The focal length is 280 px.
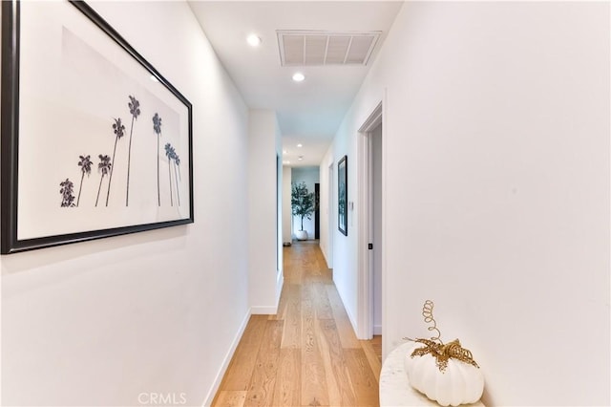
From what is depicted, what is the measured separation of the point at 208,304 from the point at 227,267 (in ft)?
1.61

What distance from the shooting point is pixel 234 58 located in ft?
6.93

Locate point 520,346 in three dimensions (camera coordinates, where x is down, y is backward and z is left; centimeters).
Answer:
(37, -72, -56)

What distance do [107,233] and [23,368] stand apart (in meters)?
0.37

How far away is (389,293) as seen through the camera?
5.98 feet

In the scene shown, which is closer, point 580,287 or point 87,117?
point 580,287

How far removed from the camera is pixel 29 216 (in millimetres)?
634

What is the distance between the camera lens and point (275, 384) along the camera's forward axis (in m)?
2.04

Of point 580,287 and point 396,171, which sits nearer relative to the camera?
point 580,287

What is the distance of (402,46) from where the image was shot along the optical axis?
1.56 metres

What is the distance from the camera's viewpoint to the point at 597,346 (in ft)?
1.76

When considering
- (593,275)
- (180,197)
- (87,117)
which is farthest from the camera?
(180,197)

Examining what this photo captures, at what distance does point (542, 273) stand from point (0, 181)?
1206 millimetres

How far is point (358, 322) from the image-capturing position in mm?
2760

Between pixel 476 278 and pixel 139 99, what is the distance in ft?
4.39

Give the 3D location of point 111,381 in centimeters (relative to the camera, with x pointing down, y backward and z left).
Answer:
(59, -92, 64)

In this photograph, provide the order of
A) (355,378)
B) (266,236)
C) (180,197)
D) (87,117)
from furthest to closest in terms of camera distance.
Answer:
(266,236) → (355,378) → (180,197) → (87,117)

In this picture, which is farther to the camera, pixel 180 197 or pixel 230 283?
pixel 230 283

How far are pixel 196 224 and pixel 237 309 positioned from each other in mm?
1358

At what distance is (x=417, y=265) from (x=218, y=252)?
1384 millimetres

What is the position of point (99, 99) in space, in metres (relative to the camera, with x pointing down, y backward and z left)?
(-0.31, -0.84, 0.62)

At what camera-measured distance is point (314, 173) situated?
368 inches

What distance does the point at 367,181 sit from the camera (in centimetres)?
269
